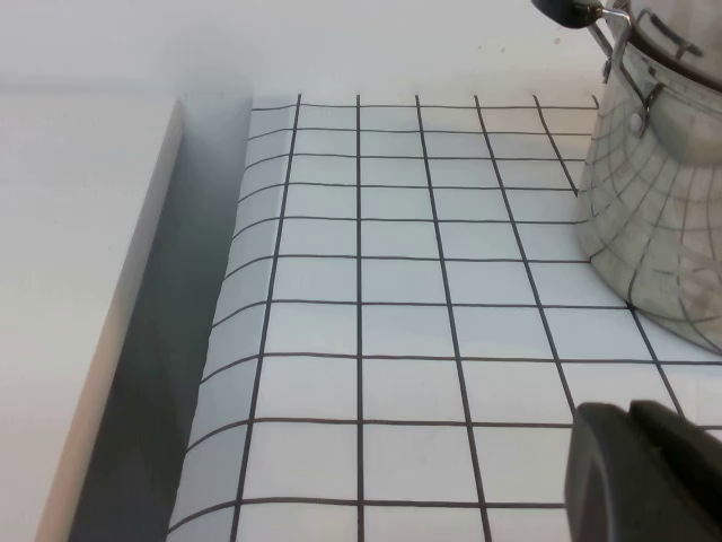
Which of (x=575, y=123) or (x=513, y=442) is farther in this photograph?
(x=575, y=123)

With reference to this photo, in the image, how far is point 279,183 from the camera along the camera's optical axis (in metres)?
0.469

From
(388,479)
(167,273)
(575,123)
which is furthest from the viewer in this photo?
(167,273)

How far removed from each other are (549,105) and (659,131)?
265 millimetres

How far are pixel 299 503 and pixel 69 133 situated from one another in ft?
1.217

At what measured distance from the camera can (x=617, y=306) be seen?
37.1cm

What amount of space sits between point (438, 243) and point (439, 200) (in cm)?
4.8

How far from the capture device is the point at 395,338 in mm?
350

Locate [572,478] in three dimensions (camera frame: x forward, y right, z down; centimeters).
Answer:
(11.2, 3.5, 3.2)

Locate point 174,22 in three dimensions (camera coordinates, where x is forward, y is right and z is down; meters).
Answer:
(0.548, -0.146, -0.206)

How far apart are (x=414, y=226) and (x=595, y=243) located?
107 millimetres

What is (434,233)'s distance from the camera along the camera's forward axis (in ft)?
1.387

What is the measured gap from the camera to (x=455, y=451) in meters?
0.298

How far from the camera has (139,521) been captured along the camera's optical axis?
759mm

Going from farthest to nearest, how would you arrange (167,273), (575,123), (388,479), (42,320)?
(167,273)
(575,123)
(42,320)
(388,479)

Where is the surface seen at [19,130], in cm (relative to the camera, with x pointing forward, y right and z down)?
(52.4, -25.7, -11.4)

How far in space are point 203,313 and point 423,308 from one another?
442 mm

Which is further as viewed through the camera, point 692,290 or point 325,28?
point 325,28

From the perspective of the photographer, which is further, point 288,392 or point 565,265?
point 565,265

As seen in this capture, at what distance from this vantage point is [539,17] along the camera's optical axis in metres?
0.544

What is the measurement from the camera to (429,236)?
1.376ft

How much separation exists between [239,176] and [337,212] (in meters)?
0.228

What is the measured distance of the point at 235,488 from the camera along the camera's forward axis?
28.4cm
